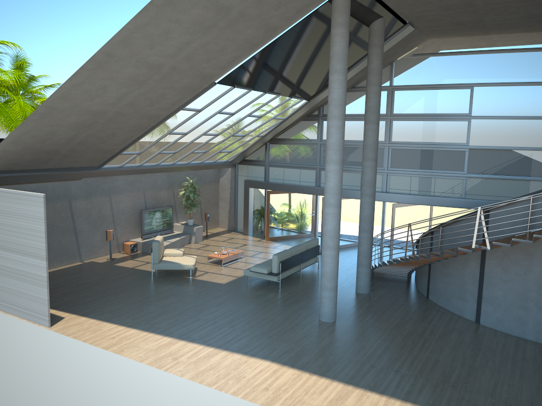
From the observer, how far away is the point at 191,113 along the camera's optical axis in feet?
40.4

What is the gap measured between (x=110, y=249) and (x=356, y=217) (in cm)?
876

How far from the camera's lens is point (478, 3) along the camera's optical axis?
1065 cm

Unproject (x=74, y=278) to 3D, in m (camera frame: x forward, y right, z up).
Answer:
(12.91, -5.39, -2.09)

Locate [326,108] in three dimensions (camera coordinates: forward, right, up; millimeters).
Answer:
(16647, 1962, 3351)

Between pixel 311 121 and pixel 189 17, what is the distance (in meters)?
9.42

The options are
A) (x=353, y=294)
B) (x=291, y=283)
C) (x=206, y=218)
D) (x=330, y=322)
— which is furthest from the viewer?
(x=206, y=218)

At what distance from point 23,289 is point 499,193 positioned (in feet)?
42.8

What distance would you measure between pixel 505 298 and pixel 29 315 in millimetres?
10040

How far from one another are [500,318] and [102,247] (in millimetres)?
11707

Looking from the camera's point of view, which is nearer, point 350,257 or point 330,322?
point 330,322

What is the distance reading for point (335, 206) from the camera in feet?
32.6

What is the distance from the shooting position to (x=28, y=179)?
11854mm

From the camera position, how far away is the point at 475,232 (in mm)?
8948

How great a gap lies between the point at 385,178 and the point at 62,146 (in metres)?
9.90

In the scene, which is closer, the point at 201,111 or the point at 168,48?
the point at 168,48

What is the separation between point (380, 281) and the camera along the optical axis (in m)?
13.4

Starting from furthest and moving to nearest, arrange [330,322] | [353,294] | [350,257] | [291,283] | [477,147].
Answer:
[350,257], [477,147], [291,283], [353,294], [330,322]

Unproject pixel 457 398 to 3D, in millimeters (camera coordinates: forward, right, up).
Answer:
(7349, 2913, -3062)

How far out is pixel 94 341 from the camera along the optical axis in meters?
9.05

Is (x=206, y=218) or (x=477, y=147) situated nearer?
(x=477, y=147)

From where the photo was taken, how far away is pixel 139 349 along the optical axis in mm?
8761

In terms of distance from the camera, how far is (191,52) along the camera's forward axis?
30.5 feet
